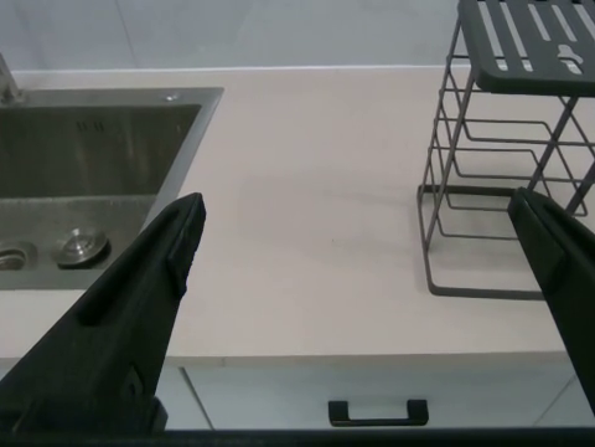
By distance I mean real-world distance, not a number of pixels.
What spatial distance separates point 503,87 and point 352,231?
22.2 cm

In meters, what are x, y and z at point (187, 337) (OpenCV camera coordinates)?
(-0.091, 0.095, 0.345)

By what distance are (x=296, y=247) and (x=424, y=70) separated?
0.497 metres

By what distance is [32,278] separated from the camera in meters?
0.406

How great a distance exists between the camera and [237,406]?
403 millimetres

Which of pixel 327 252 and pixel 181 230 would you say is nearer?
pixel 181 230

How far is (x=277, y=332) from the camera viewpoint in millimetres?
343

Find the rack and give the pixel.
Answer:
(538, 137)

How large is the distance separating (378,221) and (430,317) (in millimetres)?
128

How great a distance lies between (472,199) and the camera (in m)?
0.452

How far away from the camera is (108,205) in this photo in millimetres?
738

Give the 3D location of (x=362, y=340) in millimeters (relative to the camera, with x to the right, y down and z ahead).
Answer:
(54, 97, 331)

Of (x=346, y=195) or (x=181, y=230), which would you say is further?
(x=346, y=195)

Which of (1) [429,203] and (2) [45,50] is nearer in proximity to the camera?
(1) [429,203]

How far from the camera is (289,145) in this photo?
21.88 inches

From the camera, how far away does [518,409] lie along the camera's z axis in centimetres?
39.6

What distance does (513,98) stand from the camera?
63.2 centimetres

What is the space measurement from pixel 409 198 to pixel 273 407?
27.0cm
